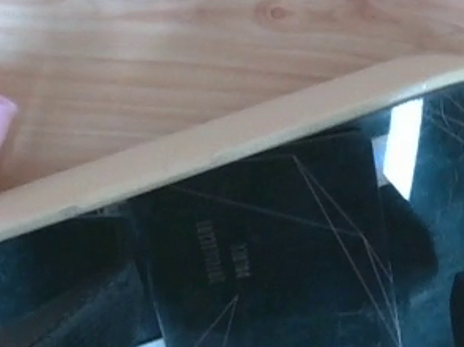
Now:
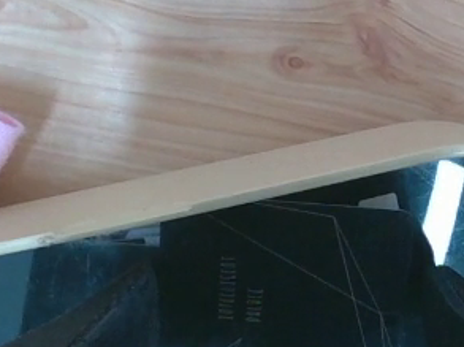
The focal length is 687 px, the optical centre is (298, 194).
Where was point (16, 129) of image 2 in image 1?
[9, 108]
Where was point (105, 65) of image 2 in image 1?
[88, 36]
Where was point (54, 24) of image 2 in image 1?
out of view
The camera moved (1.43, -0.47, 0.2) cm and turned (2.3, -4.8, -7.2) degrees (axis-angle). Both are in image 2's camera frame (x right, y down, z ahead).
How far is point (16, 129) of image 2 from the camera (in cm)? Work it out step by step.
Match in image 1: (9, 108)
Lens distortion: small
With the camera's turn undone = (9, 108) rotated by (-2.3, 4.8, 7.2) degrees = (86, 107)
Parallax in x = 86 − 16 = 70 px
Pixels from centre = 86 − 298 = -212 px
Depth = (focal length × move right − pixels from centre × move ahead) / parallax = (687 × 1.43 − (-212) × 0.2) / 70 = (982.41 − (-42.4)) / 70 = 1024.81 / 70 = 14.6 cm
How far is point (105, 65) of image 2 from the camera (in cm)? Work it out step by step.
Match in image 1: (88, 36)
Lens distortion: small
With the camera's turn undone = (88, 36) rotated by (-2.3, 4.8, 7.2) degrees = (170, 47)
Parallax in x = 170 − 105 = 65 px
Pixels from centre = 170 − 298 = -128 px
Depth = (focal length × move right − pixels from centre × move ahead) / parallax = (687 × 1.43 − (-128) × 0.2) / 65 = (982.41 − (-25.6)) / 65 = 1008.01 / 65 = 15.5 cm
